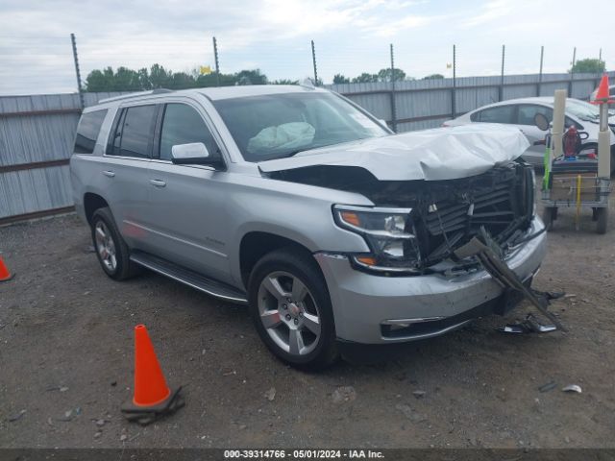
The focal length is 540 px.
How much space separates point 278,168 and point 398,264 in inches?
42.1

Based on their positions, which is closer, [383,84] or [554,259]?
[554,259]

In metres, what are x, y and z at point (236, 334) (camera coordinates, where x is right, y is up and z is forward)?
(-0.57, -0.84, 4.35)

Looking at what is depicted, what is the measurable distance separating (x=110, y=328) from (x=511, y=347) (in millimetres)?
3286

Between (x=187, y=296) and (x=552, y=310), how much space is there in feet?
10.9

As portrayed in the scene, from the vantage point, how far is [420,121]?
15461mm

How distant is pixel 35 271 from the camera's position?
6.72 meters

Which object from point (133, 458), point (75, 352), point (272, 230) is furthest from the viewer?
point (75, 352)

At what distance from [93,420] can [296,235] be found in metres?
1.69

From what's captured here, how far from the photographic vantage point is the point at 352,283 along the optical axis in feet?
10.1

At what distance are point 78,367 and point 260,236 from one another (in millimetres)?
1733

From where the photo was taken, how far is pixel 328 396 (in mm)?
3375

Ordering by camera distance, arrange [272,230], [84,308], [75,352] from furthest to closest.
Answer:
[84,308], [75,352], [272,230]

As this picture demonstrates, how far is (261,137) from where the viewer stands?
164 inches

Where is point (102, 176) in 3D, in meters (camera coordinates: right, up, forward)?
(-2.12, 0.56, 5.58)

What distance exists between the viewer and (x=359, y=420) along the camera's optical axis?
10.2 ft

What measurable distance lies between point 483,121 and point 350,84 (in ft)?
11.9

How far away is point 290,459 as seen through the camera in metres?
2.85

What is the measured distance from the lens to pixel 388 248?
3.09 metres

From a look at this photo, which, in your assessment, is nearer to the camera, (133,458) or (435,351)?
(133,458)

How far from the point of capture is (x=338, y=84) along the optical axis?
1318 centimetres

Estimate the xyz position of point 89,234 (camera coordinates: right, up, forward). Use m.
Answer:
(-3.45, -0.07, 8.56)

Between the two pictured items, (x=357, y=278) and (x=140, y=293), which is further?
(x=140, y=293)
